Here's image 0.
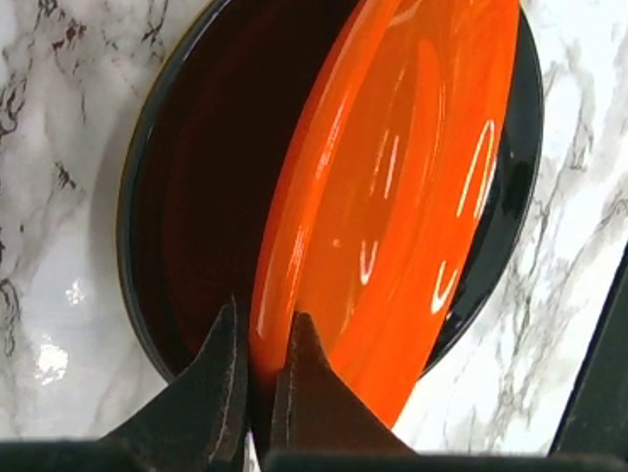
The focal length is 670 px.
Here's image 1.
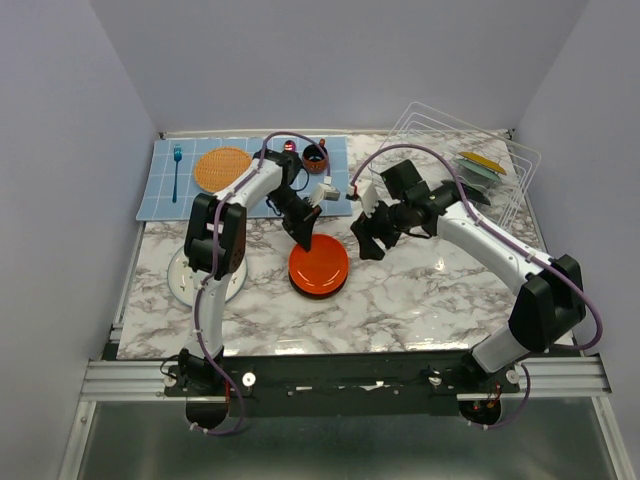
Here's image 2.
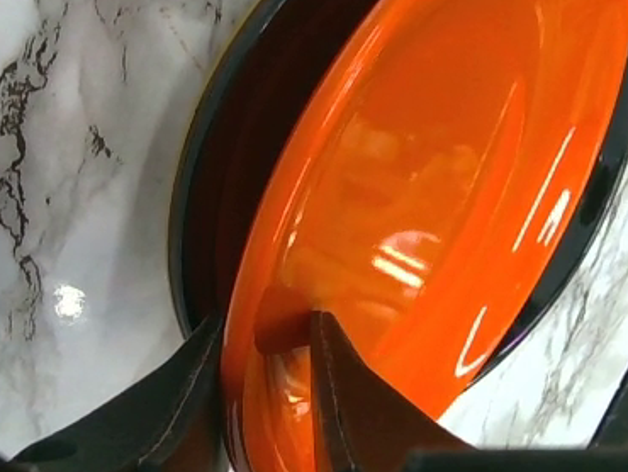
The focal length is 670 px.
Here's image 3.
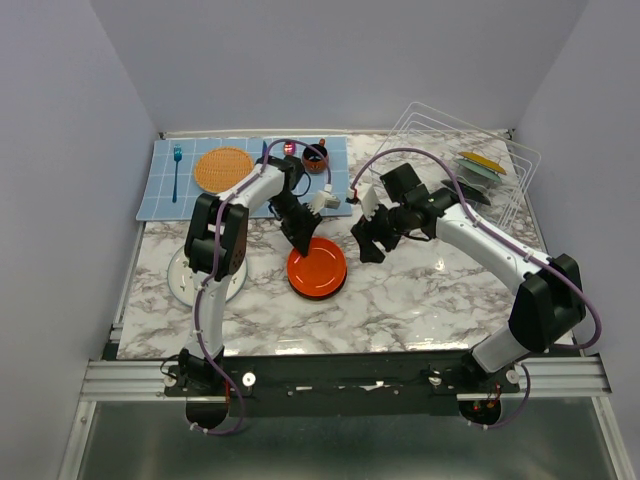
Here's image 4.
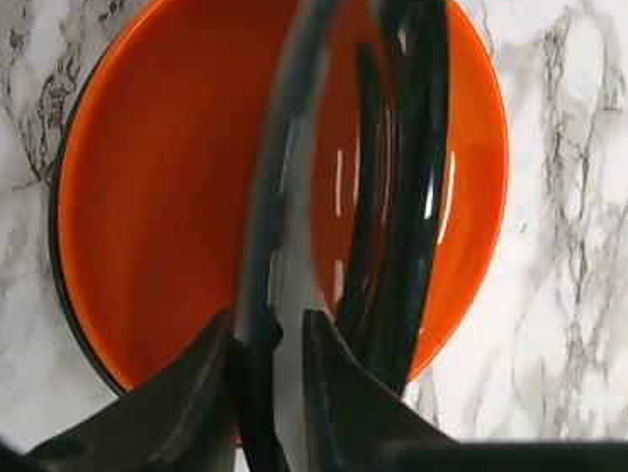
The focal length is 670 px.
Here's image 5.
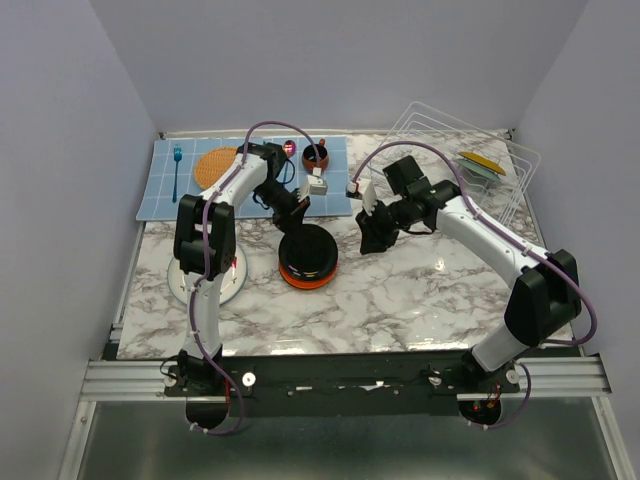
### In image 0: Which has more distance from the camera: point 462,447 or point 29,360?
Point 462,447

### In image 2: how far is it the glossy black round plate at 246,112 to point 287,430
7 centimeters

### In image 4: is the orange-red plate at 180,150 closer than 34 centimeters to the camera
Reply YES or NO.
YES

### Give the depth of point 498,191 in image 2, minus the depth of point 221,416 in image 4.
8 centimeters

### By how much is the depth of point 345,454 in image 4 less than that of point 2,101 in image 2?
6 centimeters

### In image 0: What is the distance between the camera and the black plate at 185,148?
15 centimeters

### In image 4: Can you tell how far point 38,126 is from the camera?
18 centimeters

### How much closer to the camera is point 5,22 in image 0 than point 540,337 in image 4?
16 centimeters

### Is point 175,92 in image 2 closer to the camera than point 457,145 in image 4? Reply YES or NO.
YES

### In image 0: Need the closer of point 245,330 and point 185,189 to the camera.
Point 245,330

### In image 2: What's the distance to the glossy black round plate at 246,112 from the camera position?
14 centimeters

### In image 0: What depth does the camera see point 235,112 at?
15 centimeters

